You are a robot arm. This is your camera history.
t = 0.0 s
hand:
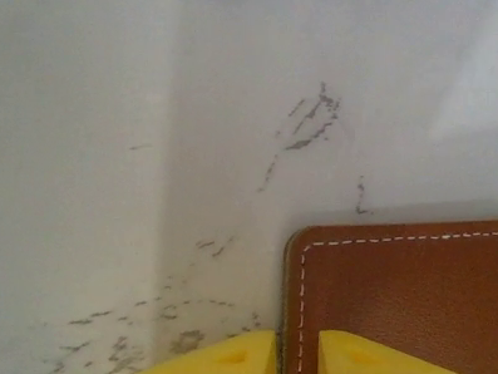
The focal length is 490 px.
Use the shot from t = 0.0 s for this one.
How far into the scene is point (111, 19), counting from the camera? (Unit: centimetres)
7.2 cm
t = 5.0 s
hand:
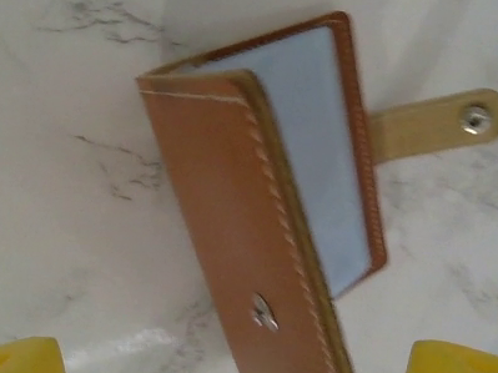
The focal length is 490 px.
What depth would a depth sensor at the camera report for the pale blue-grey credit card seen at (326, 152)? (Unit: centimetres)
17.2 cm
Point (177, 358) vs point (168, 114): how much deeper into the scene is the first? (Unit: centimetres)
3.6 cm
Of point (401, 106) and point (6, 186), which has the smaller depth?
point (6, 186)
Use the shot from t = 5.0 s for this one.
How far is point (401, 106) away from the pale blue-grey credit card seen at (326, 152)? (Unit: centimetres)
4.4 cm
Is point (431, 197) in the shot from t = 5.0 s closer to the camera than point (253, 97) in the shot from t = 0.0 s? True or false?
false
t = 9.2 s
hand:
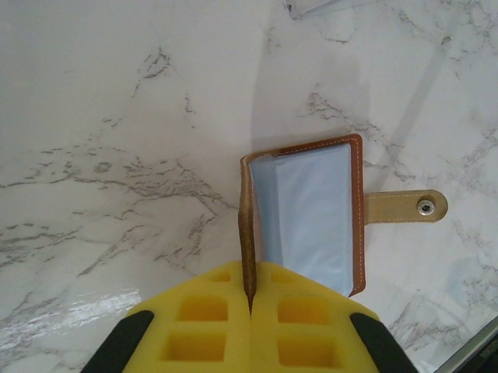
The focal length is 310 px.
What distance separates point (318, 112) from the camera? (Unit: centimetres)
16.8 cm
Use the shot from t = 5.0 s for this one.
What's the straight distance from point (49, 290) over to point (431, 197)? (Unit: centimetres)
17.3 cm
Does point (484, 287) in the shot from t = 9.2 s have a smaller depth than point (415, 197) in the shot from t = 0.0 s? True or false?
false
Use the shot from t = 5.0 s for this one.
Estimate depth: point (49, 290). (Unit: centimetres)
13.2 cm
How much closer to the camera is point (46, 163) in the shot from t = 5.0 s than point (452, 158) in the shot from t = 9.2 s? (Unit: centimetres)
13.4 cm
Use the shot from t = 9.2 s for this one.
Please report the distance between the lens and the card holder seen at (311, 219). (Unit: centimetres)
16.7 cm
